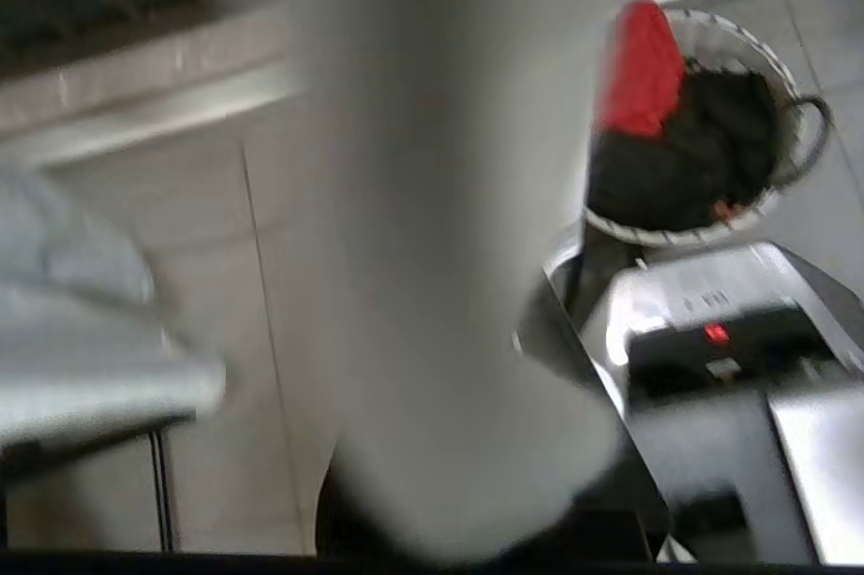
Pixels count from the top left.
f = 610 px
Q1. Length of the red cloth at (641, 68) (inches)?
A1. My estimate is 7 in.

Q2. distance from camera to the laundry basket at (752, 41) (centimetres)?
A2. About 87 cm.

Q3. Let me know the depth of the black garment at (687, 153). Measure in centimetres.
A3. That's 89 cm.

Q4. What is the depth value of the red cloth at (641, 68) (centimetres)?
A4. Depth: 87 cm.

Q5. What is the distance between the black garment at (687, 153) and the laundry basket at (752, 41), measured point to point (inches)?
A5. Roughly 7 in in a straight line.

